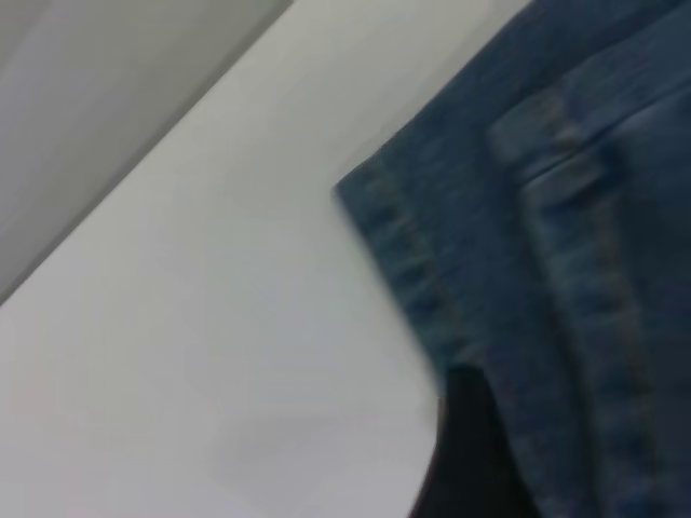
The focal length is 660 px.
1. Give me the depth of the leg hem at column 400, row 237. [m] Round it.
Around 0.20 m
2. Depth of the surface at column 176, row 270 from the viewer, in m? Round it.
Around 0.24 m
3. How far off is the surface at column 29, row 411 from whoever took this picture, in m? Round it.
Around 0.27 m
4. What's the depth to the surface at column 150, row 375, in m? Round it.
Around 0.25 m
5. Depth estimate for the surface at column 408, row 218, please. [m] Round it.
Around 0.20 m
6. What depth would a depth sensor at the camera report for the surface at column 340, row 201, in m? Round it.
Around 0.21 m
7. Estimate the distance from the camera to the surface at column 406, row 334. [m] Round it.
Around 0.21 m
8. the depth at the surface at column 312, row 481, in m? Round it.
Around 0.22 m
